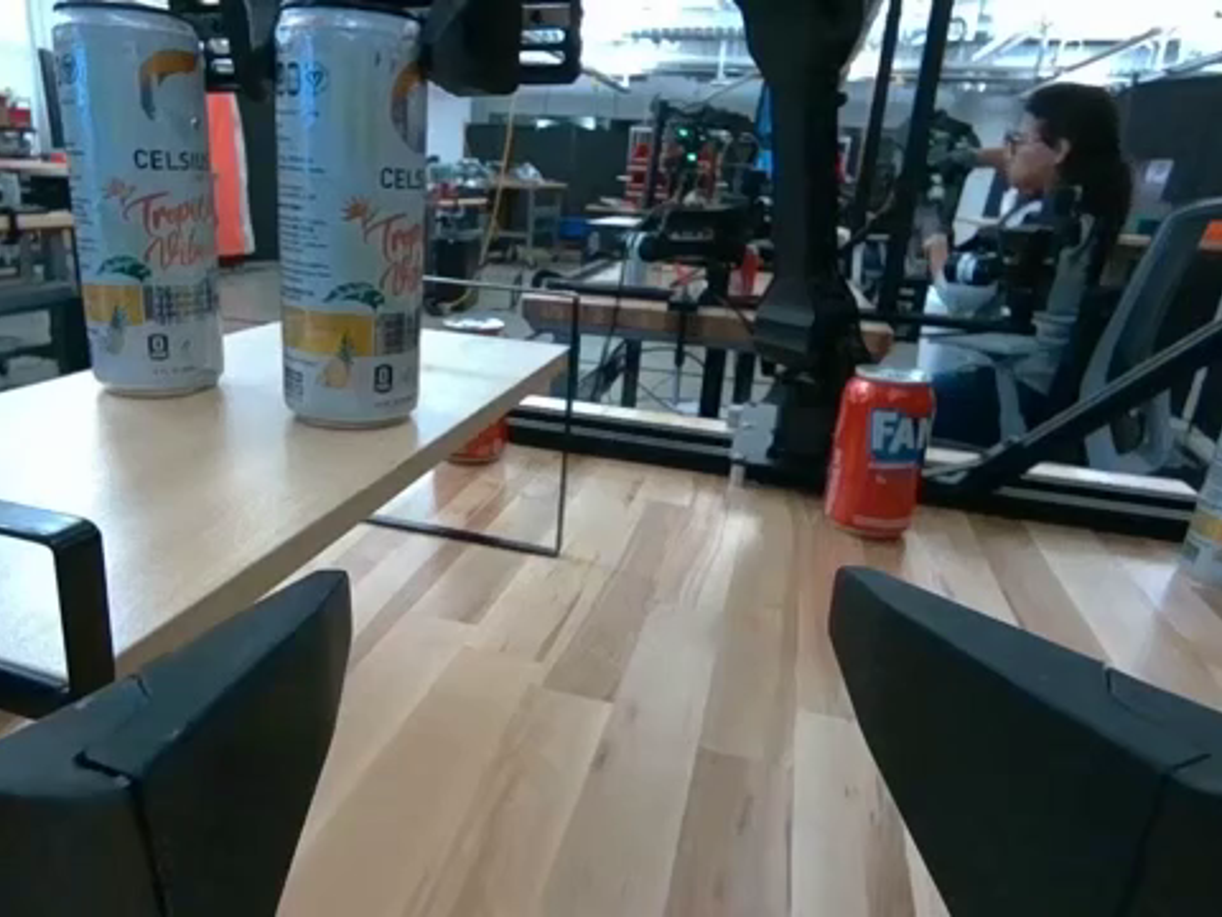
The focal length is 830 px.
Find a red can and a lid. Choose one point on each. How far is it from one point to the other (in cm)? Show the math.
Red can: at (884, 424), depth ~ 61.2 cm
Lid: at (884, 373), depth ~ 63.6 cm
Gap across the image ~ 4.2 cm
Depth gap = 63.6 - 61.2 = 2.4 cm
Total distance = sqrt(gap across the image**2 + depth gap**2) = sqrt(4.2**2 + 2.4**2) = 4.8 cm
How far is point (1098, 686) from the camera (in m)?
0.07
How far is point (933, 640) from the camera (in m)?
0.08
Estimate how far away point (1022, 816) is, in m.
0.07
